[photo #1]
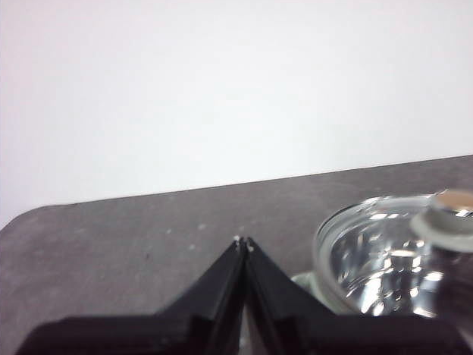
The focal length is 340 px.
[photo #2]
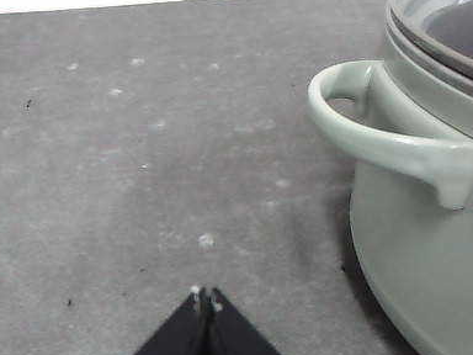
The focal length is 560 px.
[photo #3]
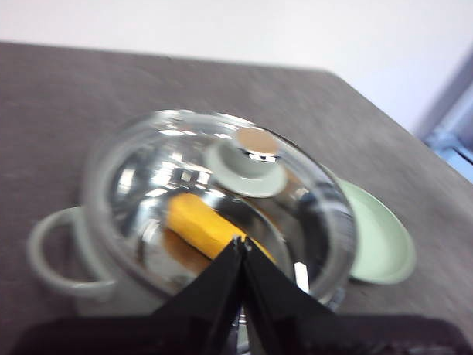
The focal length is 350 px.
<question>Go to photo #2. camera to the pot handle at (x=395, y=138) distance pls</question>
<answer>7.1 inches</answer>
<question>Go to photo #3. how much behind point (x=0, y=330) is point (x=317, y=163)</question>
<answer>3.4 inches</answer>
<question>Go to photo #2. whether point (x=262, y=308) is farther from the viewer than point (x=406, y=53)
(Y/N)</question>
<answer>Y</answer>
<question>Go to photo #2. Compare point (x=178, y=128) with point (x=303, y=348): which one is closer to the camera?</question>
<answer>point (x=303, y=348)</answer>
